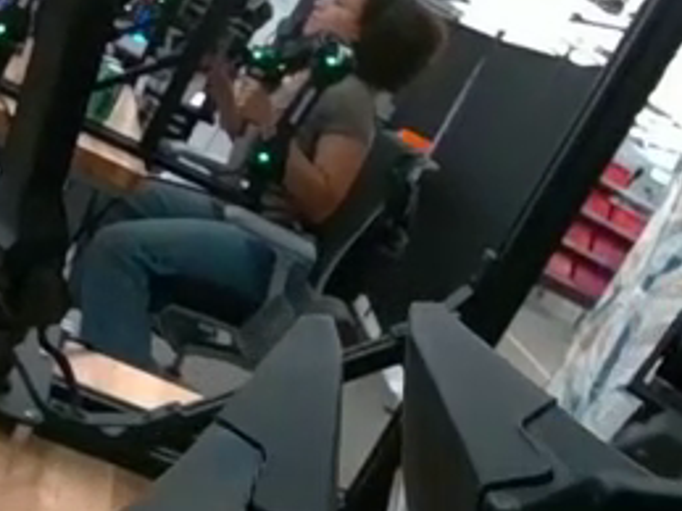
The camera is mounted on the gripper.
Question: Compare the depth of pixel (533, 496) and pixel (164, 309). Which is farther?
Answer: Pixel (164, 309) is the farther one.

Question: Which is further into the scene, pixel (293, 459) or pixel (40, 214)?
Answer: I'd go with pixel (40, 214).

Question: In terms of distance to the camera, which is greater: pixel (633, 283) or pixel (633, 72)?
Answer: It would be pixel (633, 283).

